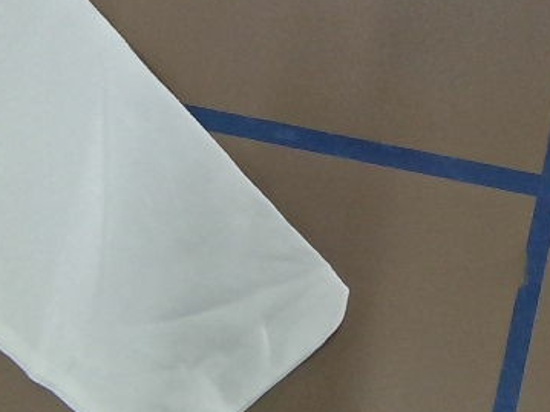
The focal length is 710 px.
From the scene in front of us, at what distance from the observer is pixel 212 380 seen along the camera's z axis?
1.070 feet

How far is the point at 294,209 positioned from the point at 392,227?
45mm

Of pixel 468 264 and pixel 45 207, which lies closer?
pixel 468 264

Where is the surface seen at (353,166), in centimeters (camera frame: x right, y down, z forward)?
(3.5, -1.8, 31.8)

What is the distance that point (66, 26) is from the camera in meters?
0.340

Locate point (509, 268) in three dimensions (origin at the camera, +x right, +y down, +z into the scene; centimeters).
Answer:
(10.4, 2.8, 30.7)

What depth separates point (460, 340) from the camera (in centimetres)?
31.0

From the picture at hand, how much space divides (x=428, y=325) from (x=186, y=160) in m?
0.133

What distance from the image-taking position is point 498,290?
12.10 inches

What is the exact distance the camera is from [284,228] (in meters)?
0.323

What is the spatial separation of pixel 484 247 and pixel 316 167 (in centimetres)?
8.4

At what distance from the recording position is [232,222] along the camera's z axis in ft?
1.071

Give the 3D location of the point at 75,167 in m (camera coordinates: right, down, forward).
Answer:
(-0.091, -0.018, 0.338)

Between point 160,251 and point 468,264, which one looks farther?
point 160,251

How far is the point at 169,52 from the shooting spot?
33.3 centimetres

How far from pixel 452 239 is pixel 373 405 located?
0.082m

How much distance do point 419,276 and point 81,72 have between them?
181mm

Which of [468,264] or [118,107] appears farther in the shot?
[118,107]

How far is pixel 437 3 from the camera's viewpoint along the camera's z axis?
0.313m

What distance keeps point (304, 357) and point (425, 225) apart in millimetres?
81

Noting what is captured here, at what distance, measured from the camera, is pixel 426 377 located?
31.2 cm
